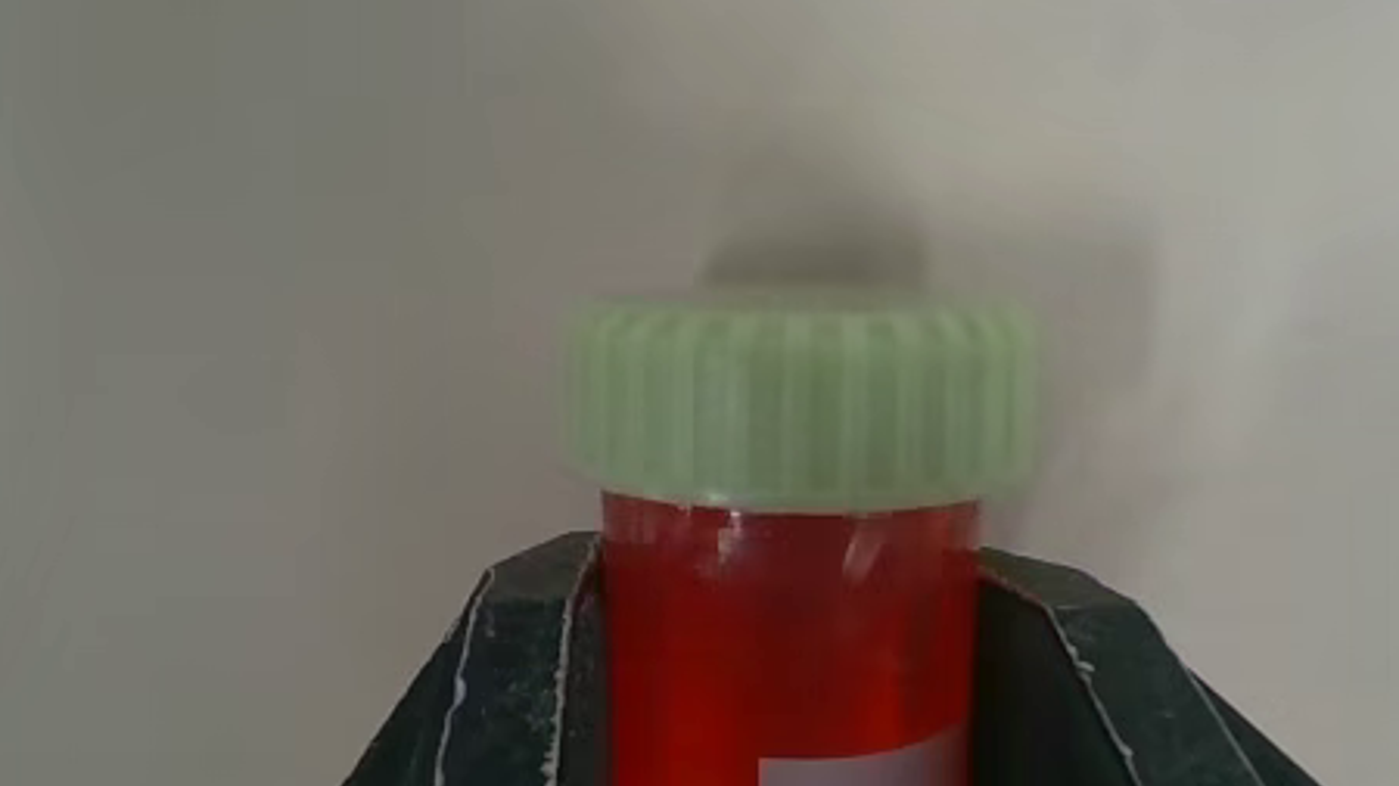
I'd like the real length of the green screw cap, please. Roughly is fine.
About 3 cm
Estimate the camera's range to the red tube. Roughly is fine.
About 8 cm
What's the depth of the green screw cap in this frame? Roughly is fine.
About 8 cm
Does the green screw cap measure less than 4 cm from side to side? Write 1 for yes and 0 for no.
1
